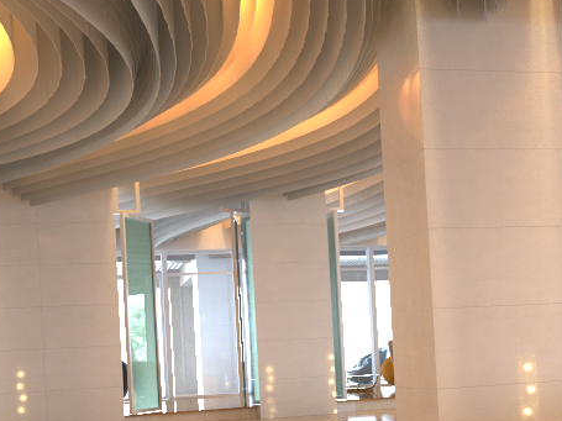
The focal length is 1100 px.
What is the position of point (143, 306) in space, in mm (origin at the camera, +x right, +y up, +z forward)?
(-2211, -1589, 18377)

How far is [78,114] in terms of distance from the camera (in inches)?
490

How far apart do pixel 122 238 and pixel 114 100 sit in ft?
20.7

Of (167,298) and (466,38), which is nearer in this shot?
(466,38)

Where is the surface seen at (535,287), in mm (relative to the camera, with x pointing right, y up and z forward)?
(2015, -596, 8558)

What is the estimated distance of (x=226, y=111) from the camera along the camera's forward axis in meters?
13.2

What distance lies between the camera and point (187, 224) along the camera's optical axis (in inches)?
847

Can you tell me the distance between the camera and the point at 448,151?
8.59 meters

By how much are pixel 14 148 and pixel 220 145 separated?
2.39 m

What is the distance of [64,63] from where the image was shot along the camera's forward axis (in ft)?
40.1

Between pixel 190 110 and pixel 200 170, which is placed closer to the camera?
pixel 190 110

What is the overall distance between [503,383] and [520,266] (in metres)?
0.95

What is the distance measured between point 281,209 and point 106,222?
107 inches

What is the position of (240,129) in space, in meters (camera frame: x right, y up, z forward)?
(-0.46, 0.96, 13.51)

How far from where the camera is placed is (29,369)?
17432 millimetres

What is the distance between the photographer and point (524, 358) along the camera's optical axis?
333 inches

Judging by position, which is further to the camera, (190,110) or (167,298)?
(167,298)

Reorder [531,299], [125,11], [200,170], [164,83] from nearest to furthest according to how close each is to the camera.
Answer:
[531,299]
[125,11]
[164,83]
[200,170]

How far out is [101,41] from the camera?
9891 millimetres

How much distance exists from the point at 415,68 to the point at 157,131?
631cm

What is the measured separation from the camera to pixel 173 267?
25.4 metres

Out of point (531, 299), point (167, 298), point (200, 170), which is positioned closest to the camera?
point (531, 299)

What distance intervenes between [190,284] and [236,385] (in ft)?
8.27
